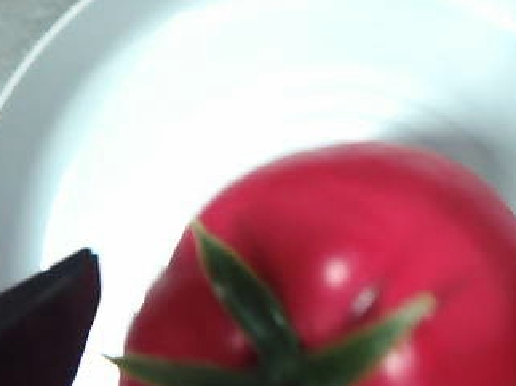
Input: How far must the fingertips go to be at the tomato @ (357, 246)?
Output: Around 6 mm, I'd say.
